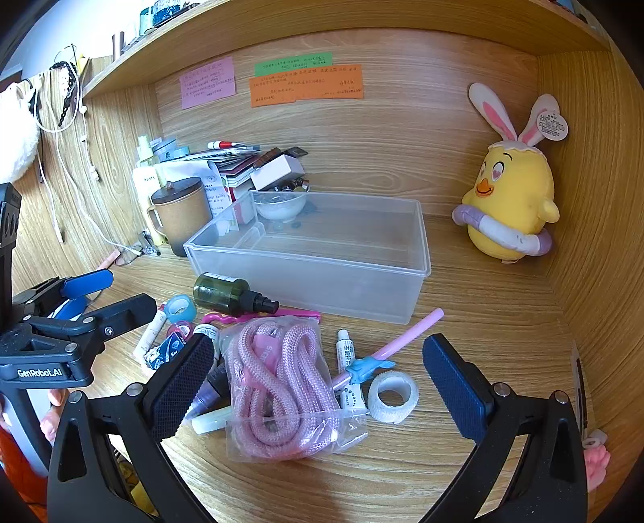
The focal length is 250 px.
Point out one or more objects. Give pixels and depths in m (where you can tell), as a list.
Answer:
- clear rectangular plastic bin (322, 257)
- wooden bench (460, 458)
- white tape roll (392, 396): 0.181 m
- blue clip (366, 369): 0.179 m

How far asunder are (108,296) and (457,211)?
22.49 inches

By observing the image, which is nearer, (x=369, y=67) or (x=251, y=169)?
(x=369, y=67)

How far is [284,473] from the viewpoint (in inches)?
5.28

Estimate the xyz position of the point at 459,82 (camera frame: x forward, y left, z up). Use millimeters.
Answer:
(268, -229, 298)

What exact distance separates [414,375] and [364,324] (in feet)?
0.248

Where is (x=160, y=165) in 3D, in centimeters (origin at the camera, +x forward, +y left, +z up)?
(34.4, 27.3, 17.8)

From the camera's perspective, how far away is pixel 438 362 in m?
0.088

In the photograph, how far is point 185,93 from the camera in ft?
1.264

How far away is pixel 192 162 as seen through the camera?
33.4cm

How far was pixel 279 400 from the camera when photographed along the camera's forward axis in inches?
5.97

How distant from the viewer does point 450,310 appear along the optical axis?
9.76 inches

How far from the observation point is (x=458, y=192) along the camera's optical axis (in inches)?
15.17

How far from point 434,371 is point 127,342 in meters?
0.325

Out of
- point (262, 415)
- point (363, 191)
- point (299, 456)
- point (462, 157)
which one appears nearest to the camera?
point (299, 456)

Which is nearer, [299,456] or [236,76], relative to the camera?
[299,456]

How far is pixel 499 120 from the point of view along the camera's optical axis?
0.826 feet

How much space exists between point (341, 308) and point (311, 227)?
0.566 feet
